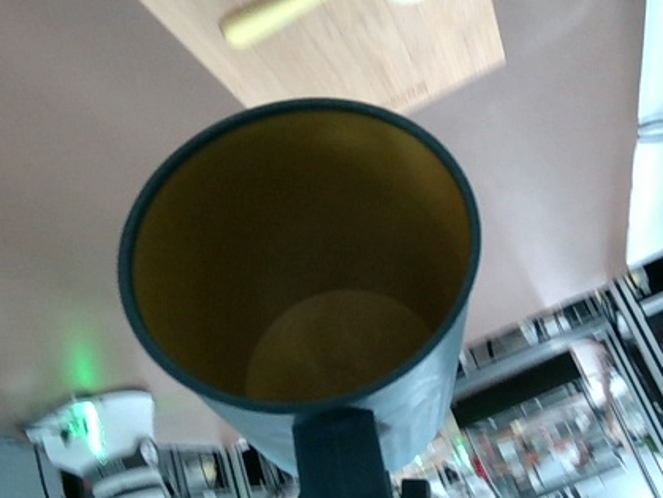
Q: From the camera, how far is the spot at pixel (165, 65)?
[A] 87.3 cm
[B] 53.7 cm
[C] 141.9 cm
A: B
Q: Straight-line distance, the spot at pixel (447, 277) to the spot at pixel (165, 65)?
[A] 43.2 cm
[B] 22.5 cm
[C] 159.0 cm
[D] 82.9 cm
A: A
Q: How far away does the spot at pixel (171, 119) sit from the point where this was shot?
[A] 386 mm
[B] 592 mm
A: B
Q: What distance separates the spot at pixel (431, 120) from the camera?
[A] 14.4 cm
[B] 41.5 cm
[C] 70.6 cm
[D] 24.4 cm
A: C
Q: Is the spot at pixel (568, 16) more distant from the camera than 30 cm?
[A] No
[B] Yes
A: B
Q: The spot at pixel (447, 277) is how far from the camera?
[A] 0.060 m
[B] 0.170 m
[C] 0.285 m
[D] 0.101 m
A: B
